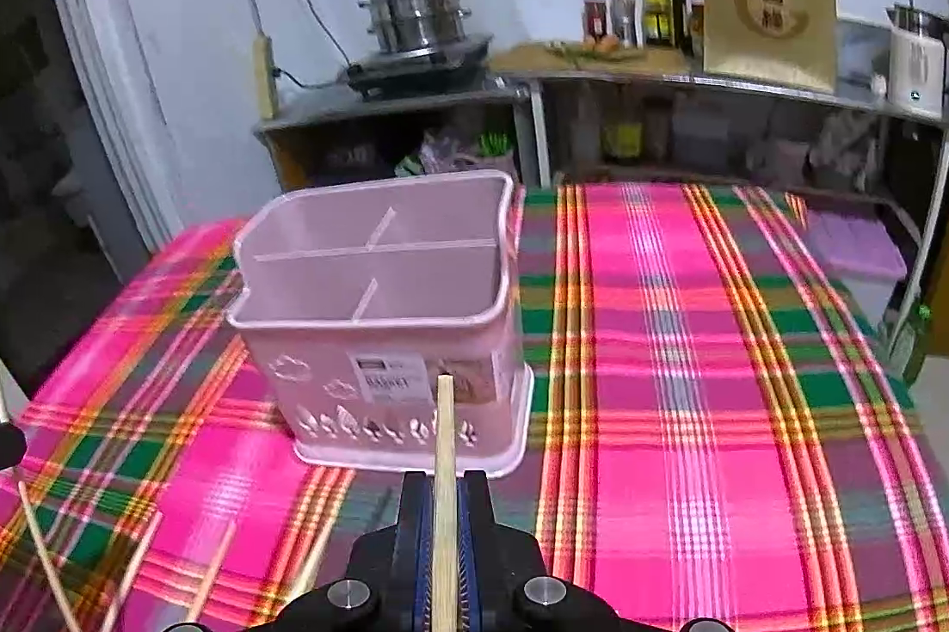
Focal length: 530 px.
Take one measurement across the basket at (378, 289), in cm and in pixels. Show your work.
True size ≈ 17.0 cm
Edges: (364, 183), (392, 469)
Apparent size = √((392 - 364)² + (469 - 183)²) = 287 px
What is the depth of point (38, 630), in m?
0.24
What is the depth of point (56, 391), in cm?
44.7
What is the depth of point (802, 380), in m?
0.29
